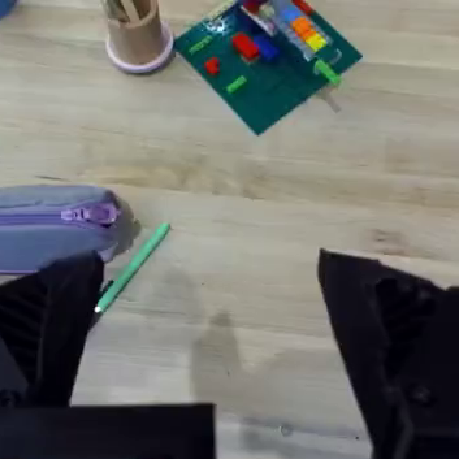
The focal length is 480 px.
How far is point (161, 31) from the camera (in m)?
0.54
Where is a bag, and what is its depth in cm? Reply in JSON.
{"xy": [0, 232], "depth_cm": 43.2}
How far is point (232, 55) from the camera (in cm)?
55.5
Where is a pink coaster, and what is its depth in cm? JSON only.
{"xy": [133, 69], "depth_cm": 54.9}
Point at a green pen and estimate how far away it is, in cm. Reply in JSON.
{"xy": [154, 241], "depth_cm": 49.6}
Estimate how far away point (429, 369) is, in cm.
11.2
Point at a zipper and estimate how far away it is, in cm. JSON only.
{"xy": [92, 215], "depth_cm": 42.5}
